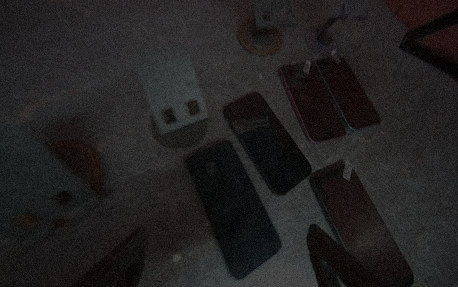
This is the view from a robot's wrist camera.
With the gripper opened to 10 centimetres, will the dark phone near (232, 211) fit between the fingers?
yes

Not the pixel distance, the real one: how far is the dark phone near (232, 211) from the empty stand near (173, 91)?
15.1 centimetres

